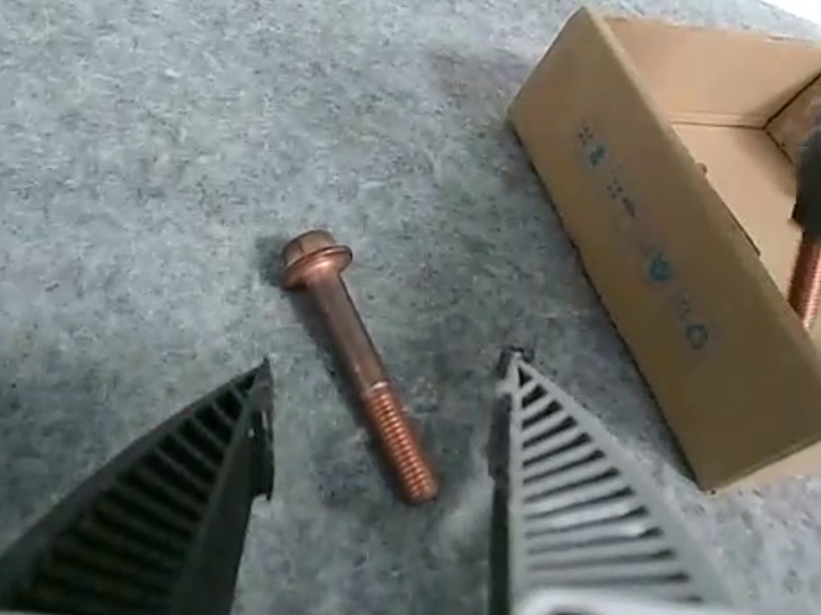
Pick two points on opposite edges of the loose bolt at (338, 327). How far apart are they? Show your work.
True size ≈ 7.7 cm
Endpoints: (303, 233), (404, 500)
Size in the image = √((404 − 303)² + (500 − 233)²) = 285 px
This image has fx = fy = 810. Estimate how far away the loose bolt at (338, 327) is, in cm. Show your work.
Distance from the camera = focal length × true size / size in the image = 810 × 7.7 / 285 = 21.9 cm
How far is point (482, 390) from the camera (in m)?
0.23
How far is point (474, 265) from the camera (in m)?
0.27
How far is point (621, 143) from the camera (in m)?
0.27
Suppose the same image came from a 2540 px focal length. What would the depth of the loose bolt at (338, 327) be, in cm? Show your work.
Distance from the camera = focal length × true size / size in the image = 2540 × 7.7 / 285 = 68.6 cm
